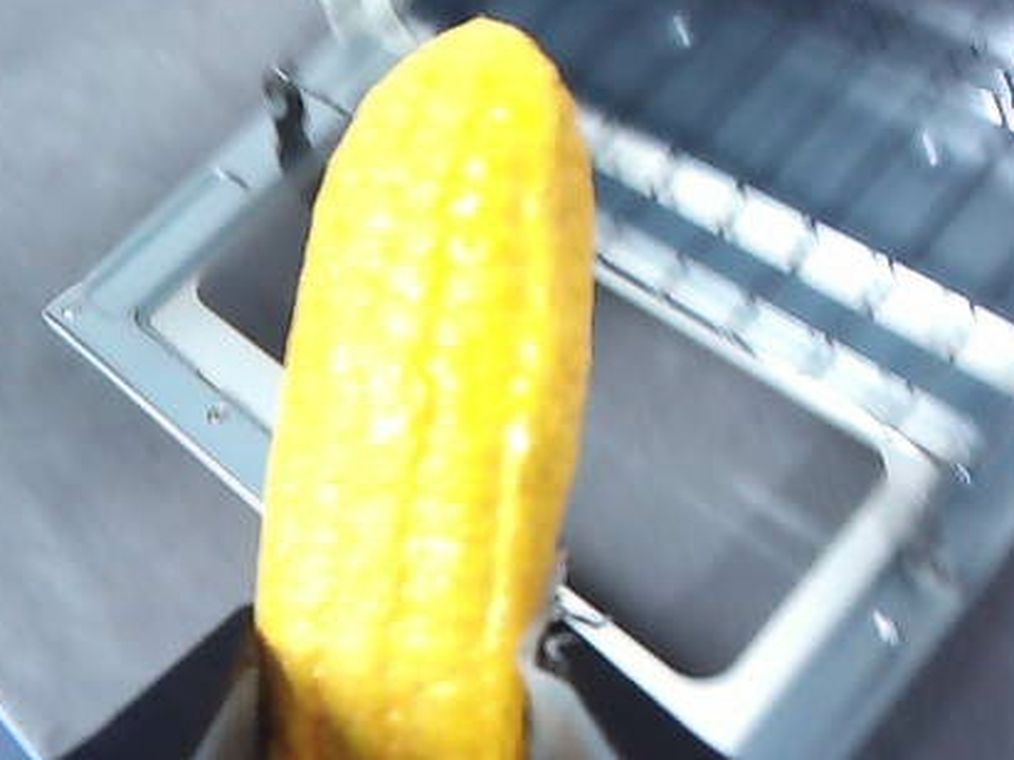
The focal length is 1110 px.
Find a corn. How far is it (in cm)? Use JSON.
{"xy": [440, 336], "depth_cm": 11.2}
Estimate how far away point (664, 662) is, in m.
0.339
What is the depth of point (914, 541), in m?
0.309
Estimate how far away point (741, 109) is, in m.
0.402
